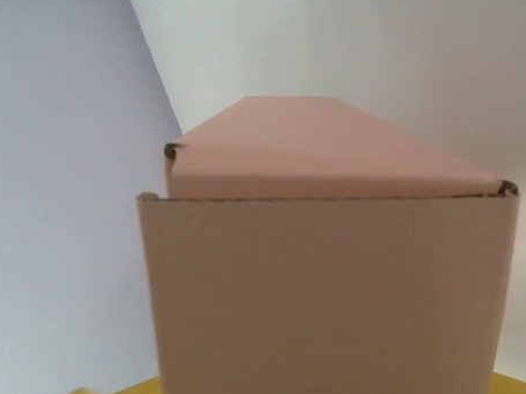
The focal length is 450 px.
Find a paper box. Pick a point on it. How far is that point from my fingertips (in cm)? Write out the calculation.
Where the fingertips would meet: pixel (321, 377), depth ≈ 9.4 cm
Paper box: pixel (328, 253), depth ≈ 5.1 cm
Ahead = object depth - fingertip depth = 5.1 - 9.4 = -4.3 cm
Right of the fingertips ≈ 0.0 cm
Down from the fingertips ≈ -3.0 cm
Total distance = √(ahead² + right² + down²) = √((-4.3)² + 0.0² + (-3.0)²) = 5.2 cm
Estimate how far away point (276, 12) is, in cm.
24.4
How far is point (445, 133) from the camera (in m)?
0.165
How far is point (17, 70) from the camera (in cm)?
62.3
